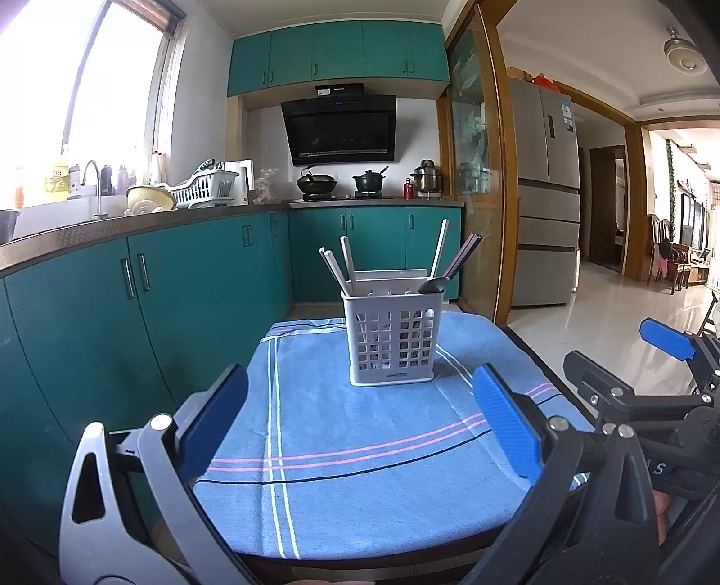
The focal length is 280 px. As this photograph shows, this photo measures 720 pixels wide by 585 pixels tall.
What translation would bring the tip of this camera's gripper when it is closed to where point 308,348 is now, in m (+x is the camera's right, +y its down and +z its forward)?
(-0.104, 0.091, 0.408)

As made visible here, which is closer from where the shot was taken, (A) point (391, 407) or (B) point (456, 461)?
(B) point (456, 461)

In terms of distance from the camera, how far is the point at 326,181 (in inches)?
80.74

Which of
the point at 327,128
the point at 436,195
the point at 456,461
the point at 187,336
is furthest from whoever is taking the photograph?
the point at 436,195

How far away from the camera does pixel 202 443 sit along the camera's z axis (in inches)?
2.69

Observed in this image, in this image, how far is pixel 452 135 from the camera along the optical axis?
1.996 metres

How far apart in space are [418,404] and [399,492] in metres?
0.158

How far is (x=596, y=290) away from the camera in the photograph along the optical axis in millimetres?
2324

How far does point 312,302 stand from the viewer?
6.963 feet

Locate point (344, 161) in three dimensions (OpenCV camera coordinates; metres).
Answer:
(-0.140, -1.092, 2.255)

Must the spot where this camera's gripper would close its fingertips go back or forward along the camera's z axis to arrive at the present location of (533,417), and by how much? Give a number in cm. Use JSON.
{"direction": "back", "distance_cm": 6.1}

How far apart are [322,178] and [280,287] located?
3.037 feet

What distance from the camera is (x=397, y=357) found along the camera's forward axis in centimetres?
41.5

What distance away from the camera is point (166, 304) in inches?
25.79

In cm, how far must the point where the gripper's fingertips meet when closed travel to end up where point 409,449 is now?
24.0

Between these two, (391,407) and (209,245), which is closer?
(391,407)

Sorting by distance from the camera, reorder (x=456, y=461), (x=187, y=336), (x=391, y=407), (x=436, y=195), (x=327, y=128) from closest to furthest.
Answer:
(x=456, y=461) → (x=391, y=407) → (x=187, y=336) → (x=327, y=128) → (x=436, y=195)

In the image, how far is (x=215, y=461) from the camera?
0.257 m

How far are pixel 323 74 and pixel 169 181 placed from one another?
138.8cm

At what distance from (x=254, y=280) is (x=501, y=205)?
137.0 cm

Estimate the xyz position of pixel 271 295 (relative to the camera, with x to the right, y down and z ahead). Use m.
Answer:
(-0.525, 0.055, 1.580)

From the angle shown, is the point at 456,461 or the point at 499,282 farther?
the point at 499,282

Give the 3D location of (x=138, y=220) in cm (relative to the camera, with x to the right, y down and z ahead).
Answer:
(-54.7, -16.2, 50.7)

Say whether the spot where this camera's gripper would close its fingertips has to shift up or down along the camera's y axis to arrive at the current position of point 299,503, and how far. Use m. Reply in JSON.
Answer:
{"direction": "down", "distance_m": 0.190}

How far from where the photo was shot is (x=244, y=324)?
1200mm

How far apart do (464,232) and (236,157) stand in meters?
1.887

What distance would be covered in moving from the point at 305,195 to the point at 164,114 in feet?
4.210
